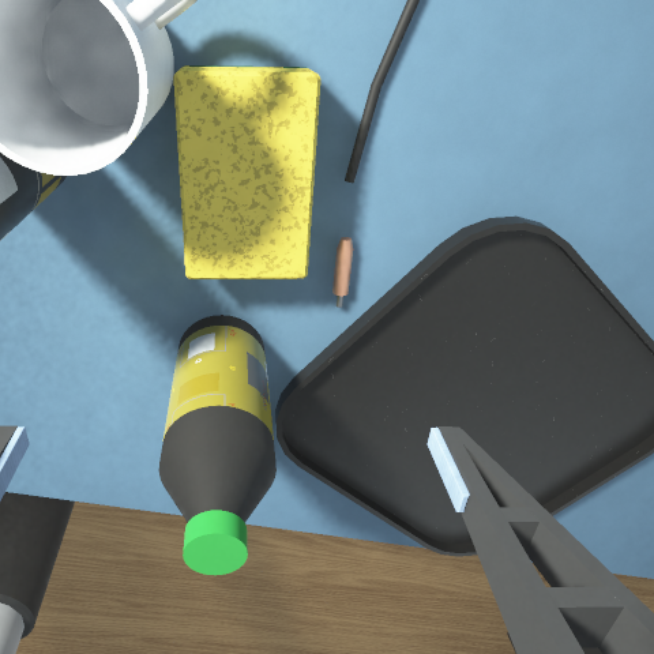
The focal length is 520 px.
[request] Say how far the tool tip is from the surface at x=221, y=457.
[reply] Distance is 15.1 cm.
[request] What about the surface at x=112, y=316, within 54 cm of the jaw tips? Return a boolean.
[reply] true
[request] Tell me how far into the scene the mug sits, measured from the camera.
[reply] 29.0 cm or so.
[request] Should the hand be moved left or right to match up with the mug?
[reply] I'm going with left.
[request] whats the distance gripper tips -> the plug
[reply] I estimate 24.7 cm.
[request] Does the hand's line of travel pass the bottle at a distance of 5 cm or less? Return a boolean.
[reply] false
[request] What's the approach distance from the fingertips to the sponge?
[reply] That'd be 19.9 cm.
